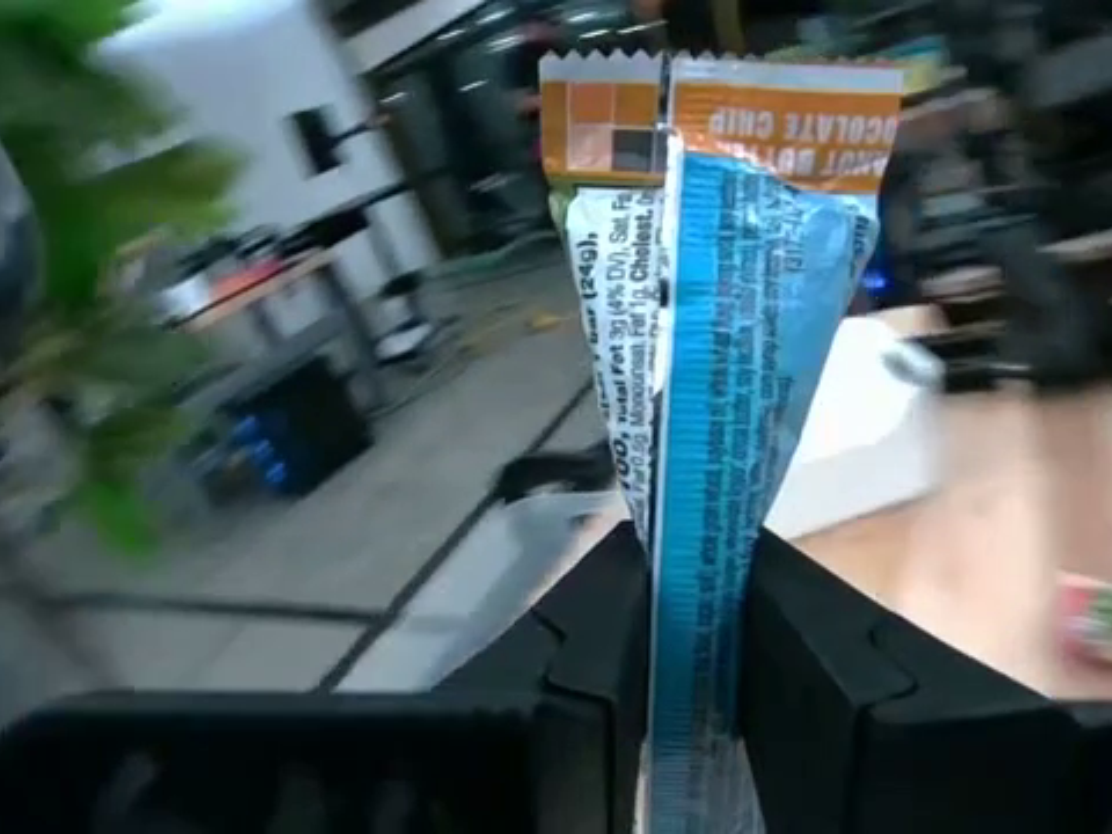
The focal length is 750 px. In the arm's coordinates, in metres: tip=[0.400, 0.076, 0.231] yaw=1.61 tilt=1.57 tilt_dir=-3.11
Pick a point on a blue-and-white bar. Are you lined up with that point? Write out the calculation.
Blue-and-white bar: at (721, 302)
Going straight down, the gripper lands at: (691, 555)
Error right in the image ≈ 0.013 m
Error up in the image ≈ -0.018 m (as if seen from straight overhead; perspective puts the point's pixel above the landing spot)
Image right, in the arm's axes = (cos(yaw), sin(yaw)) = (cos(1.61), sin(1.61)) = (-0.039, 0.999)
Image up, in the arm's axes = (-sin(yaw), cos(yaw)) = (-0.999, -0.039)
Move = error right × image right + error up × image up = 0.013 × (-0.039, 0.999) + (-0.018) × (-0.999, -0.039) = (0.017, 0.014) m
New position = tip + move = (0.400, 0.076) + (0.017, 0.014) = (0.417, 0.090) m
Distance to move = √(0.017² + 0.014²) = 0.022 m
Lined up (within 0.02 m)? 0.022 ≥ 0.02, so no
